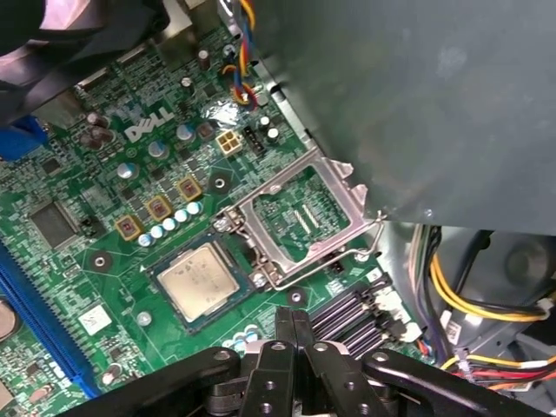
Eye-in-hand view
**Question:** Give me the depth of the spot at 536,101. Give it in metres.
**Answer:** 0.062 metres

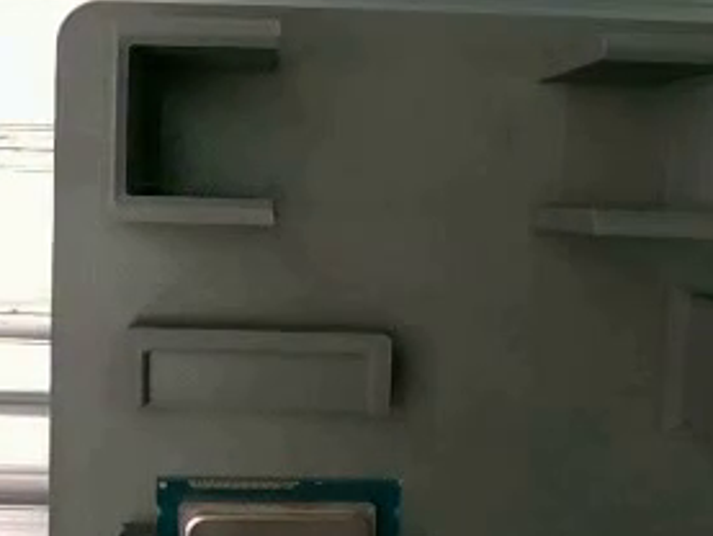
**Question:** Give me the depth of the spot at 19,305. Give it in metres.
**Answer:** 0.231 metres

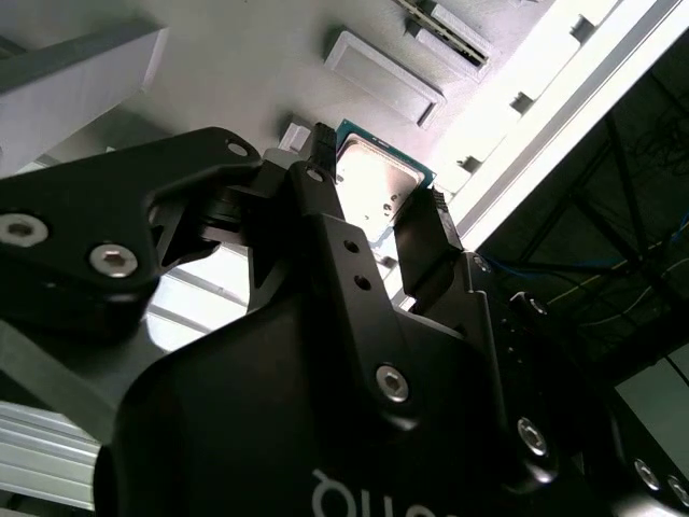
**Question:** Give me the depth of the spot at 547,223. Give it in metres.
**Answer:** 1.197 metres

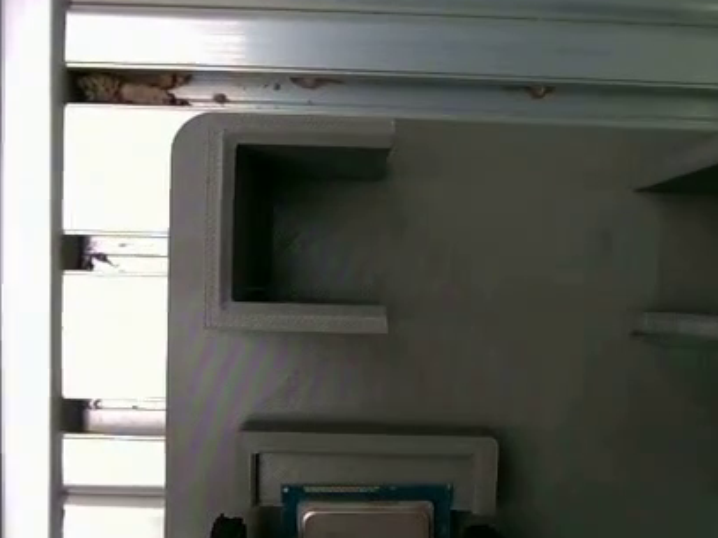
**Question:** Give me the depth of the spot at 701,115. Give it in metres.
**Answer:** 0.177 metres

